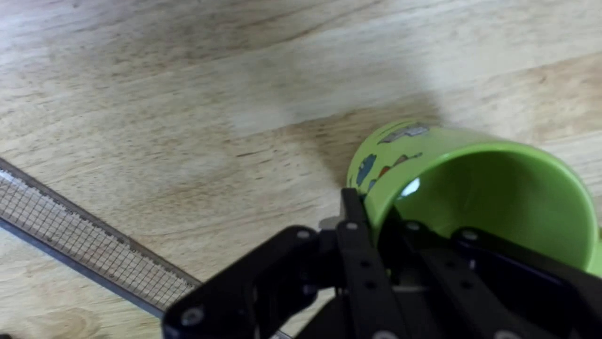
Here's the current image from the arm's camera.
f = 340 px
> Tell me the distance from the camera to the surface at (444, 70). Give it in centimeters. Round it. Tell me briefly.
Around 21 centimeters.
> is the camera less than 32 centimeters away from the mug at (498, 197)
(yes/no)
yes
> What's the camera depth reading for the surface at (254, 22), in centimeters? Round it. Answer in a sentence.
The depth is 20 centimeters.
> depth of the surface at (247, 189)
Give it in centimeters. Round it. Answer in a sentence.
The camera is 24 centimeters from the surface at (247, 189).
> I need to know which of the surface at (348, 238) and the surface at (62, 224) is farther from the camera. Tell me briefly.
The surface at (62, 224).
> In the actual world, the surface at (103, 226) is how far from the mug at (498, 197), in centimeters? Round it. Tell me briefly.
Close to 26 centimeters.
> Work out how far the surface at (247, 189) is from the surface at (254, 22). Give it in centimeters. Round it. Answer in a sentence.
That's roughly 11 centimeters.
